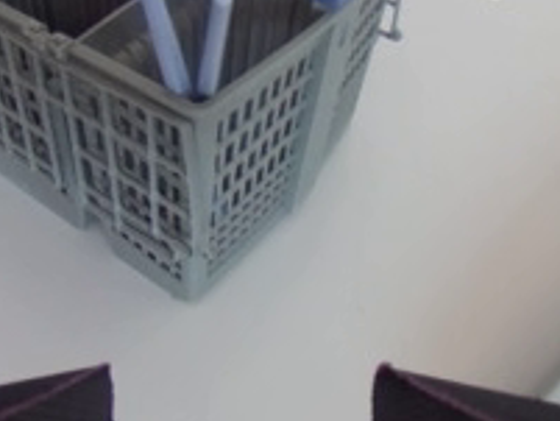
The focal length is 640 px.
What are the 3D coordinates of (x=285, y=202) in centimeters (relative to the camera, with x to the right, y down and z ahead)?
(0.2, -0.4, 27.1)

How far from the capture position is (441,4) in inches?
16.57

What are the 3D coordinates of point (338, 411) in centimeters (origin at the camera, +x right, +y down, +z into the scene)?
(2.4, 8.0, 24.3)

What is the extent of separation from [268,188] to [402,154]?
0.362 ft

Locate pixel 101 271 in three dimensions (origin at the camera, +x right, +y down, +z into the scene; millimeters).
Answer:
(-77, 27, 268)

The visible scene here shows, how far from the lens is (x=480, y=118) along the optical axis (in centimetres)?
35.4

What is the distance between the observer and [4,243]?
270 millimetres

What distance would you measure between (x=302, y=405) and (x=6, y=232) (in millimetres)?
154

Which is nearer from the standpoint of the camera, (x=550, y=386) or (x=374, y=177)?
(x=550, y=386)

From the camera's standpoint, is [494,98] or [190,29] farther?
[494,98]

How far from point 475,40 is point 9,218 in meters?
0.31

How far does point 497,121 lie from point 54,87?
0.26 meters

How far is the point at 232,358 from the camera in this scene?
0.25m

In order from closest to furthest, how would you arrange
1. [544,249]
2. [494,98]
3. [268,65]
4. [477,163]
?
[268,65] → [544,249] → [477,163] → [494,98]

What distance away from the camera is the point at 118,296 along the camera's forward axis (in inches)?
10.31

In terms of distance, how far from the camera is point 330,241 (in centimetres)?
29.1

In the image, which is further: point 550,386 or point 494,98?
point 494,98

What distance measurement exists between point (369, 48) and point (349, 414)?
0.16 metres

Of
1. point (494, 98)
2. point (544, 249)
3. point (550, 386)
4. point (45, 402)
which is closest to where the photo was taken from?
point (45, 402)

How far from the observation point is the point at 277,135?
22.4 cm

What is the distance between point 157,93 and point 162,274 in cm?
9.6

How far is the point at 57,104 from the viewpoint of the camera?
0.670 feet

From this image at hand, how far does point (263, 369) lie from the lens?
0.25m
